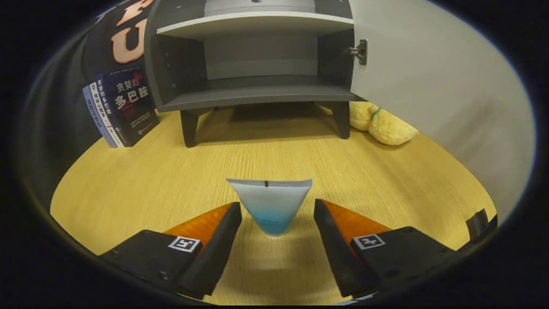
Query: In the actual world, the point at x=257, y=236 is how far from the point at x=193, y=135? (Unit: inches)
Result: 10.1 inches
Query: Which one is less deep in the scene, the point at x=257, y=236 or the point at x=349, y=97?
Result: The point at x=257, y=236
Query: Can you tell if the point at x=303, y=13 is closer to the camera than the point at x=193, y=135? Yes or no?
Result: Yes
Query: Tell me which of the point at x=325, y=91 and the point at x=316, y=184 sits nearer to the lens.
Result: The point at x=316, y=184
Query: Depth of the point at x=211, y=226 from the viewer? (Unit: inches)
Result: 4.2 inches
